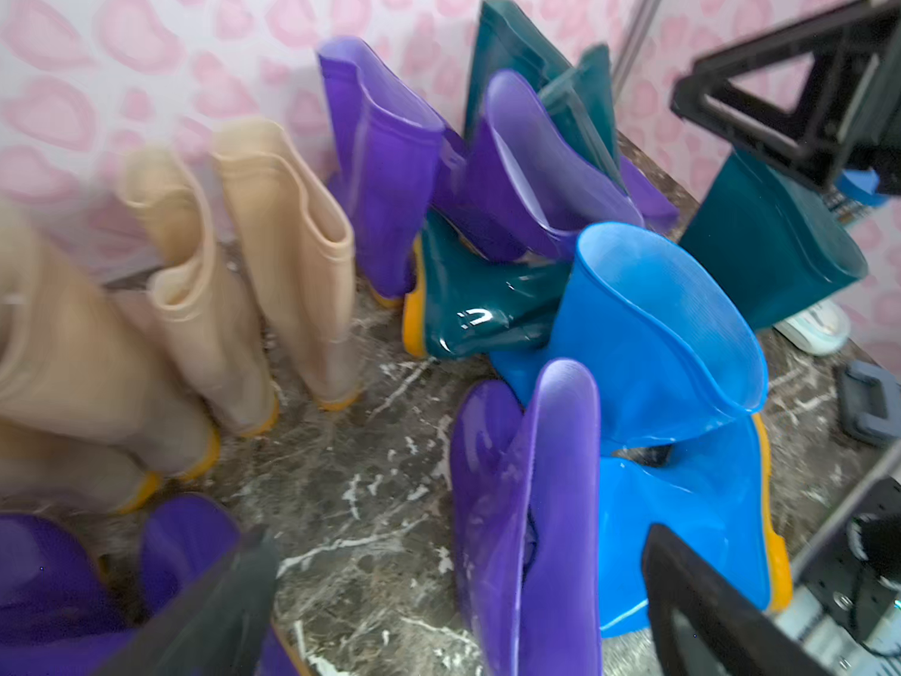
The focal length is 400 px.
If y counts upward from the bottom of the image, does min(y of the purple rain boot @ <388, 127>, y of the beige rain boot @ <11, 458>) equal the y of the purple rain boot @ <388, 127>? no
Which of the tall beige rubber boot @ <253, 140> or the beige rain boot @ <11, 458> would come nearer the other if slid rightward in the camera's view? the beige rain boot
Would the tall beige rubber boot @ <253, 140> have a smaller row number than the beige rain boot @ <11, 458> in an image array where row 0 is the top? yes
If the arm swaps the places of the beige rain boot @ <11, 458> and the purple rain boot @ <388, 127>, which way does the beige rain boot @ <11, 458> travel in the image, right or left? right
